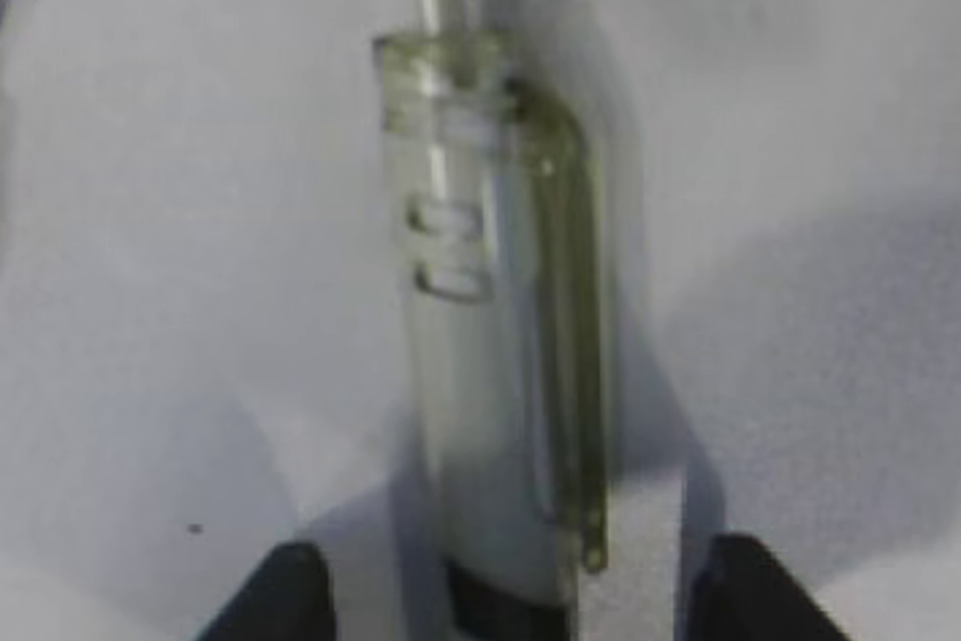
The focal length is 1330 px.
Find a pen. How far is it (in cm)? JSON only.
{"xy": [487, 153], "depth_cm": 9.8}
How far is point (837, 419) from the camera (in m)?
0.115
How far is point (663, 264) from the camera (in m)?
0.109
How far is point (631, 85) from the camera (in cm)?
10.4
